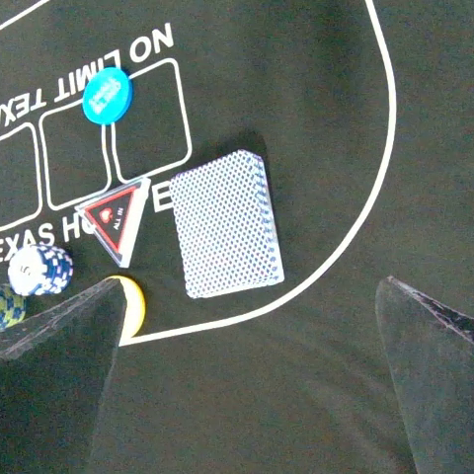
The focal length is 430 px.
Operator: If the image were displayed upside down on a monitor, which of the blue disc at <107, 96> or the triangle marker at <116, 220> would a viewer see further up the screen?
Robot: The triangle marker.
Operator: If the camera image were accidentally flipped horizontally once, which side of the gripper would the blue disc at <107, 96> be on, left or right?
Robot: Right.
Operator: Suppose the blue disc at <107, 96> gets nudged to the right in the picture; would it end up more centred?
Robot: Yes.
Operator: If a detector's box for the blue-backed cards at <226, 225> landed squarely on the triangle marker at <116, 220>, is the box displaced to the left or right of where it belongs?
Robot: Left.
